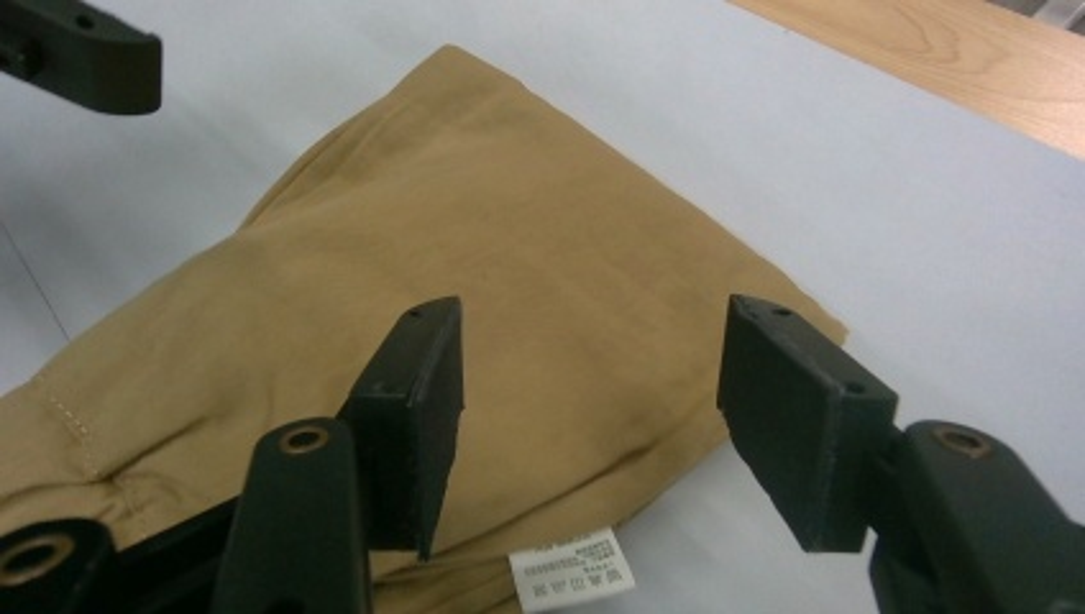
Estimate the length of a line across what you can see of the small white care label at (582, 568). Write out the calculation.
Actual size ≈ 2.6 cm
Opposite edges: (518, 586), (622, 558)
Size in the image = √((622 − 518)² + (586 − 558)²) = 108 px
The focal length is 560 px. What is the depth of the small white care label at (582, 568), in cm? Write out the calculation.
Depth = focal length × actual size / size in the image = 560 × 2.6 / 108 = 13.5 cm
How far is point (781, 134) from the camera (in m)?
0.217
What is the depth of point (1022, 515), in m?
0.055
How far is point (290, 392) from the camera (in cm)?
14.2
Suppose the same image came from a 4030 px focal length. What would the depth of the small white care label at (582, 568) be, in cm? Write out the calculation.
Depth = focal length × actual size / size in the image = 4030 × 2.6 / 108 = 97.0 cm
